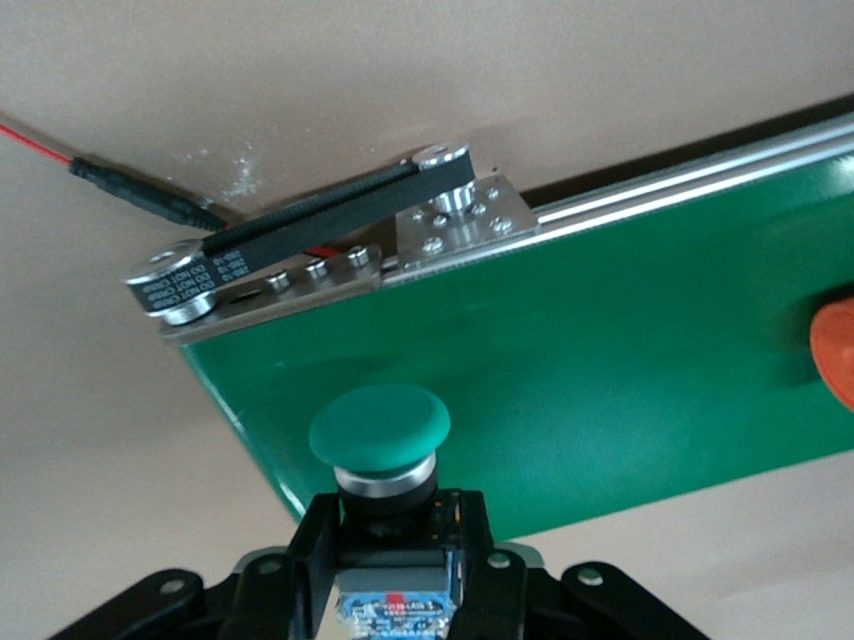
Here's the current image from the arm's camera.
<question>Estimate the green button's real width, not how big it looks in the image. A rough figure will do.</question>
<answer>The green button: about 37 millimetres.</answer>
